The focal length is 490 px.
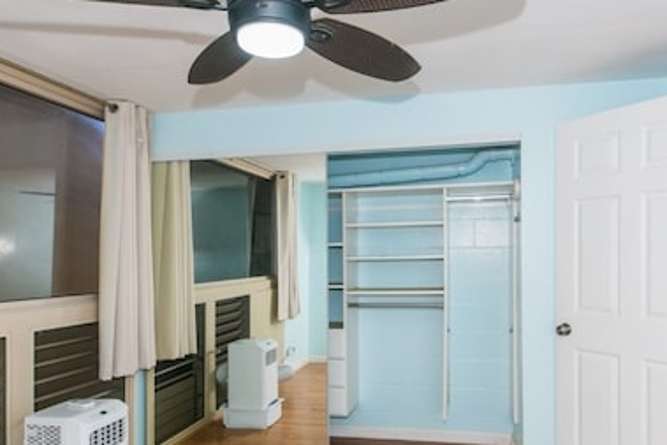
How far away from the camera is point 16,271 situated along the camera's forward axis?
101 inches

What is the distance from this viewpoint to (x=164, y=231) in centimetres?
342

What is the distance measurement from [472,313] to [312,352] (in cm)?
128

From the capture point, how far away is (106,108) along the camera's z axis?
3.06 m

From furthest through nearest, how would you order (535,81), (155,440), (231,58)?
(155,440)
(535,81)
(231,58)

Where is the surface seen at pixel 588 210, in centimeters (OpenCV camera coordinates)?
(132, -6, 245)

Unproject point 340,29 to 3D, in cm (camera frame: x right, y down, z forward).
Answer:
(2, -52, 136)

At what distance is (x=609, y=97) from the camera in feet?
8.69

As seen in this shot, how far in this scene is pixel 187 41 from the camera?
2259 millimetres

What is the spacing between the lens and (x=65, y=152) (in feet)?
9.70

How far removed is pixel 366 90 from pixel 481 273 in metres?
1.60

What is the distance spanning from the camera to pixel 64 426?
2146mm

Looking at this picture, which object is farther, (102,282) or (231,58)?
(102,282)

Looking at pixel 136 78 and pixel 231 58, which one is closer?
pixel 231 58

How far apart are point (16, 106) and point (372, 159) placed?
215 centimetres

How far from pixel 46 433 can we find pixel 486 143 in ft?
8.50

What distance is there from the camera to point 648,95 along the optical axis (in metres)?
2.60

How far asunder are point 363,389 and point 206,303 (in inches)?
53.1

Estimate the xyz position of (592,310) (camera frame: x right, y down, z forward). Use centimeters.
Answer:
(134, 46, 241)

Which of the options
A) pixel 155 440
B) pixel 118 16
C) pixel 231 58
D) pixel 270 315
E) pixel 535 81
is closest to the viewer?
pixel 231 58

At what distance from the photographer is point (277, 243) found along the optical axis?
150 inches

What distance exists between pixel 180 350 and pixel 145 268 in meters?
0.69
